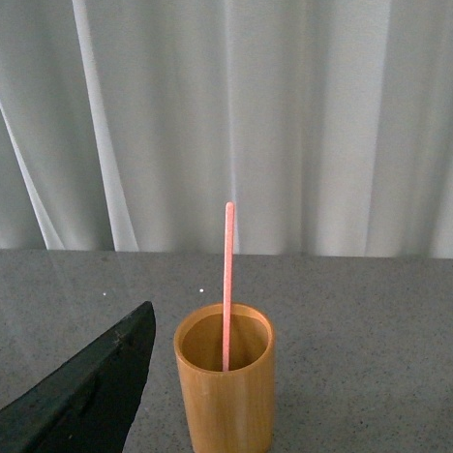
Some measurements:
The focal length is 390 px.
Vertically, in the tool's frame, how far is it from the tool tip's line to the holder near (226,386)?
A. 0.177m down
B. 0.177m up
Answer: A
From the wrist camera, does the chopstick near (227,280) show up left or right of the gripper?
A. left
B. right
Answer: A
How deep is the holder near (226,386) relative to the fingertips, in the gripper's pointing direction?
A. 0.112m
B. 0.170m
Answer: A
The holder near (226,386), left or right of the fingertips, and how much?
A. 0.044m left
B. 0.044m right
Answer: A
